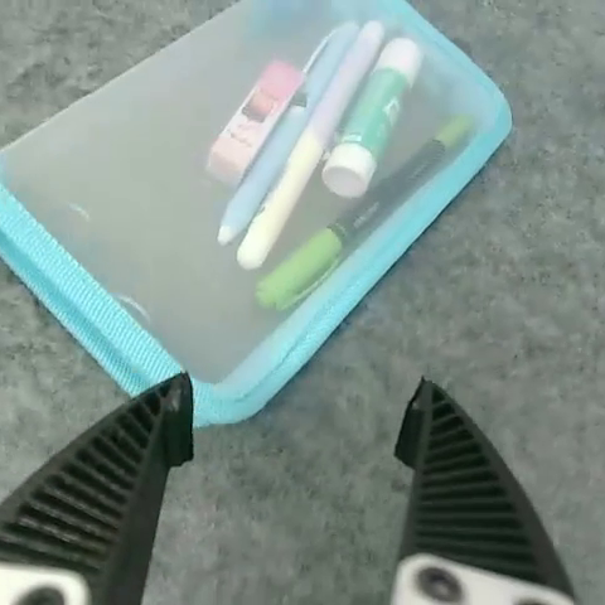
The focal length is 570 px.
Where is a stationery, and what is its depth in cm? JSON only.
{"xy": [332, 140], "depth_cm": 25.4}
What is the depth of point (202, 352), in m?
0.209
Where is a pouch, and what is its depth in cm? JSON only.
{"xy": [119, 241], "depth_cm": 21.9}
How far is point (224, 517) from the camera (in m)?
0.191
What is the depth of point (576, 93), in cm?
29.3
